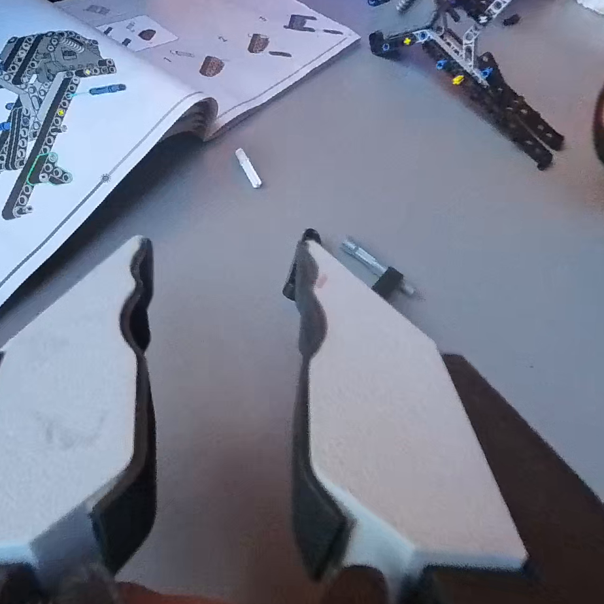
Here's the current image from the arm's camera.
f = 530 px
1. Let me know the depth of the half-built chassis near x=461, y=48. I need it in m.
0.388 meters
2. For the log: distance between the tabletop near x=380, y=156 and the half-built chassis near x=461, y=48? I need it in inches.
5.2 inches
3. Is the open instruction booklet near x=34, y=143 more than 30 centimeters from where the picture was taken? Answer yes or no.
No
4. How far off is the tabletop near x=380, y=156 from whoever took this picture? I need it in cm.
32.0 centimeters
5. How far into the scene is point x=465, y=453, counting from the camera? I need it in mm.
79 millimeters
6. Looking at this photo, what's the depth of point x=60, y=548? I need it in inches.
2.4 inches
